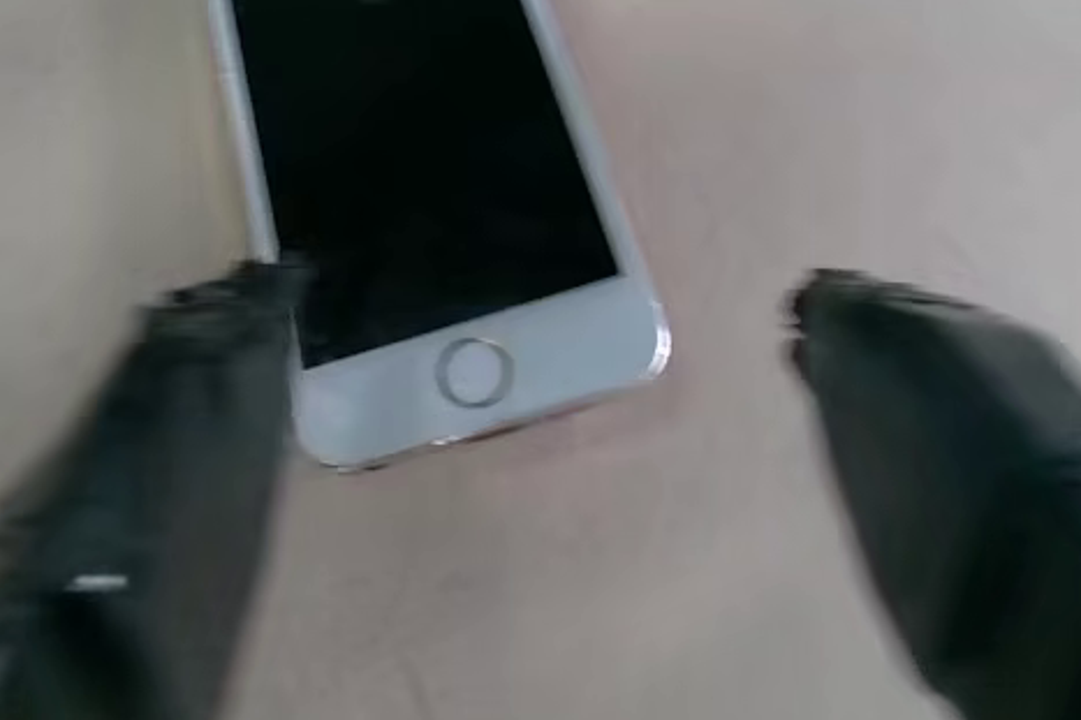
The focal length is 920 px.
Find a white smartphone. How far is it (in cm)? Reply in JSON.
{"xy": [450, 313], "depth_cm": 14.4}
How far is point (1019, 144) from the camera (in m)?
0.165
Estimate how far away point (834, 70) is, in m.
0.169
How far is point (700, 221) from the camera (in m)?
0.159
